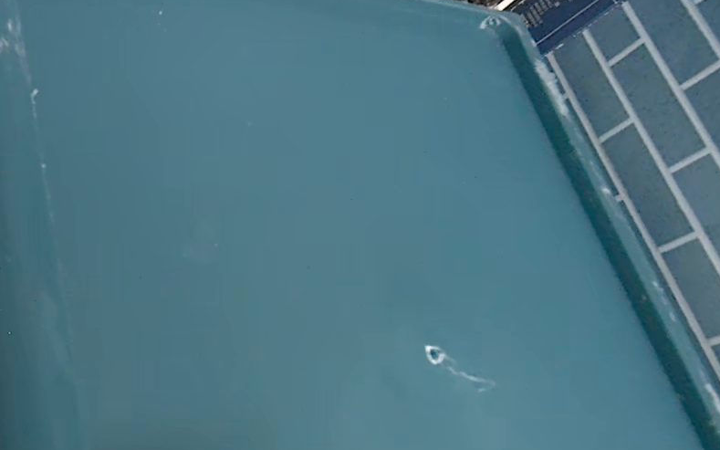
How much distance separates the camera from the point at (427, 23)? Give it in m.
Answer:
It's about 0.202 m away.
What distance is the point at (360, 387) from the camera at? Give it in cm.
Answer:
Depth: 12.3 cm.
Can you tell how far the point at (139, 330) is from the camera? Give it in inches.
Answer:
Looks like 3.8 in.
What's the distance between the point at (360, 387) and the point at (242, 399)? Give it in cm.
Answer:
roughly 2.7 cm
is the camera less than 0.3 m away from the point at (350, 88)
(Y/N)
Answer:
Y
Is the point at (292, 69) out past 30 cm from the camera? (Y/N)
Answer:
N
